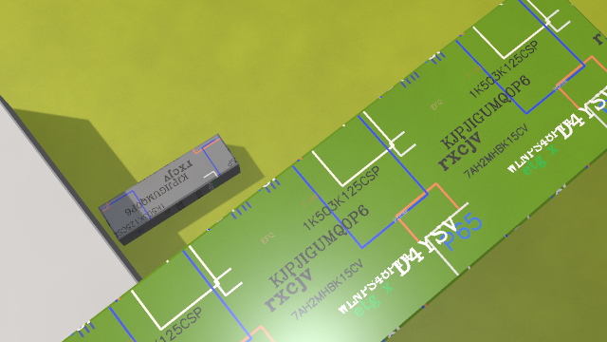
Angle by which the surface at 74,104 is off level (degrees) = 0
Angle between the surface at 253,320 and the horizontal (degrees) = 0
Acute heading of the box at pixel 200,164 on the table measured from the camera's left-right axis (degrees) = 34
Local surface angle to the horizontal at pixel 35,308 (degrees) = 0
